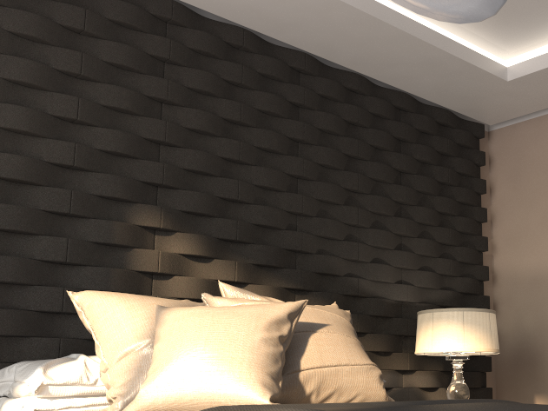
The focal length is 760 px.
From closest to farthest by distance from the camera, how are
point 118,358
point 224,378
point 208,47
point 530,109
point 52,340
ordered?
1. point 224,378
2. point 118,358
3. point 52,340
4. point 208,47
5. point 530,109

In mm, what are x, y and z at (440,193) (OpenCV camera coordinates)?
(1061, -81, 4806)

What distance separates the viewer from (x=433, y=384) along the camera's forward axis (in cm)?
441

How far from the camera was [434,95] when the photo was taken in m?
4.73

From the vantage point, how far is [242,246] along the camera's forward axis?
3.80 metres

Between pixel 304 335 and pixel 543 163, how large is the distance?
114 inches

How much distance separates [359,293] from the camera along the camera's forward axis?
13.7 ft

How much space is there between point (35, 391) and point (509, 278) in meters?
3.33

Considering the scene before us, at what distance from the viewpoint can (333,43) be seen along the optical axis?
4126mm

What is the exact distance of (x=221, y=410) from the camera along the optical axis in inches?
73.1

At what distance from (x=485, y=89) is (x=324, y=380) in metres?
2.67

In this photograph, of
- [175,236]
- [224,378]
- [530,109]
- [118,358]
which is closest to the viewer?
[224,378]

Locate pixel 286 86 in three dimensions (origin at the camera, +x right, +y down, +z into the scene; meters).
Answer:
(0.07, -0.63, 4.14)

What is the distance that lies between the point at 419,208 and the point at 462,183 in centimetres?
52

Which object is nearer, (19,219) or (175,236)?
(19,219)

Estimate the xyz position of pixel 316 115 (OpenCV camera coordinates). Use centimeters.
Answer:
(24, -49, 423)

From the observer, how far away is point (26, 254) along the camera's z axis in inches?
125

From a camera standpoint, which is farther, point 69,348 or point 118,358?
point 69,348

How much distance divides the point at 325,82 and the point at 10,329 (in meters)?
2.11

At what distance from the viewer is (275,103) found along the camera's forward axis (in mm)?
4032

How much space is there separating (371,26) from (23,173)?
5.90 feet

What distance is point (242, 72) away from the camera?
12.9 feet

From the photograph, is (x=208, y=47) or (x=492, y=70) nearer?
(x=208, y=47)
